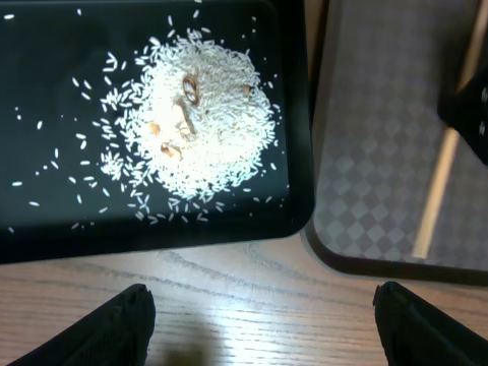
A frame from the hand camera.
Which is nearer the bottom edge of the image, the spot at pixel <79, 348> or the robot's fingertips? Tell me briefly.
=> The spot at pixel <79, 348> is closer to the bottom edge than the robot's fingertips.
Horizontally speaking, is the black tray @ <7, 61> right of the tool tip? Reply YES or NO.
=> NO
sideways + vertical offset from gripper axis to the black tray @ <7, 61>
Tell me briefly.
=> The gripper should go 18.3 cm left and 4.8 cm up.
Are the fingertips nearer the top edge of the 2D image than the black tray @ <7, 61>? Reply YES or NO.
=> NO.
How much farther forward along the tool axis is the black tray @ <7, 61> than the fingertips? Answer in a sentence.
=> The forward offset of the black tray @ <7, 61> from the gripper's fingertips along the approach axis is 17.9 cm.
